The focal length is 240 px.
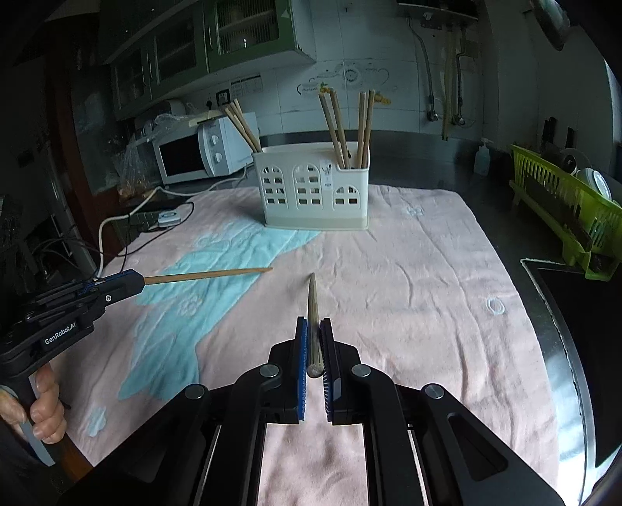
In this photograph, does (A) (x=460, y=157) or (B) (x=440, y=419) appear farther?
(A) (x=460, y=157)

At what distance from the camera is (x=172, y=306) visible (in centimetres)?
29.7

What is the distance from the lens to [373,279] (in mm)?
303

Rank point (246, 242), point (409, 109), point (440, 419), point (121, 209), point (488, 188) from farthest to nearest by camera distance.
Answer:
point (121, 209), point (409, 109), point (488, 188), point (246, 242), point (440, 419)

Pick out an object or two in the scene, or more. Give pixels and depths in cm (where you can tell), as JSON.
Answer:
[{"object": "green dish rack", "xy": [564, 218]}, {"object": "holder", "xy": [315, 195], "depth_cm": 38.5}]

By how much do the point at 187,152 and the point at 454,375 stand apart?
111.9 cm

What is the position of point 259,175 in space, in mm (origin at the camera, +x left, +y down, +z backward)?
(90, -156, -392)

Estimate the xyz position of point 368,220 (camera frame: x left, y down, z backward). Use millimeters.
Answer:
(-108, -82, -431)

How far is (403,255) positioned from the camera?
13.24 inches

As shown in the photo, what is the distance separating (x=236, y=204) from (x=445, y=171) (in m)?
0.764

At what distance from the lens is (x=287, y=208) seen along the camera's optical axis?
415 millimetres

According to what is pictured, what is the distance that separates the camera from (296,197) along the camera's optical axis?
398mm

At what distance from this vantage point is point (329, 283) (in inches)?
12.00

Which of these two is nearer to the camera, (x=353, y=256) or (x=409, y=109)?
(x=353, y=256)

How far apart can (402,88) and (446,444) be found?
3.897ft

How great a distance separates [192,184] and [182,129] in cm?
26.0

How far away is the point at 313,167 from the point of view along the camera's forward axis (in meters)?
0.357

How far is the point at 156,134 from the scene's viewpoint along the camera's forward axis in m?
0.823
